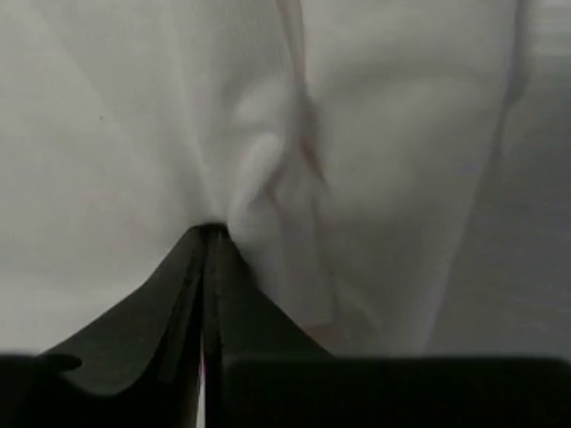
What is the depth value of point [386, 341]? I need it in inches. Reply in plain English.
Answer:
Close to 5.5 inches.
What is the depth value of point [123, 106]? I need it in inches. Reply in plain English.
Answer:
Close to 5.8 inches.
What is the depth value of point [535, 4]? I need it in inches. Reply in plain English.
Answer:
Close to 3.6 inches.
